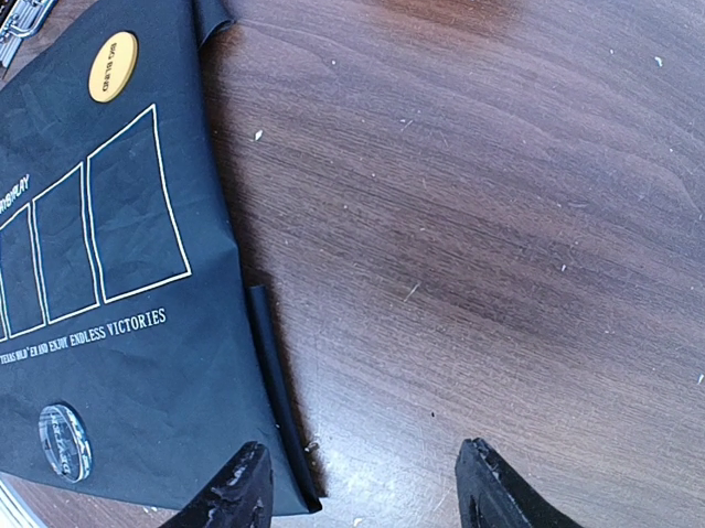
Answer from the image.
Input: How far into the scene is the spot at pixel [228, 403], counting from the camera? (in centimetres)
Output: about 16 cm
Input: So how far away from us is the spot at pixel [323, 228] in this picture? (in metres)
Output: about 0.17 m
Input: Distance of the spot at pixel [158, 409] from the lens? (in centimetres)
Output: about 18 cm
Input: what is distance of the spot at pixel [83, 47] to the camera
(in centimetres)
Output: about 19 cm
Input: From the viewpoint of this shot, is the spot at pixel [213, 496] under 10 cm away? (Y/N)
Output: Y
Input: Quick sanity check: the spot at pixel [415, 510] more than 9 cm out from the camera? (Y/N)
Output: Y
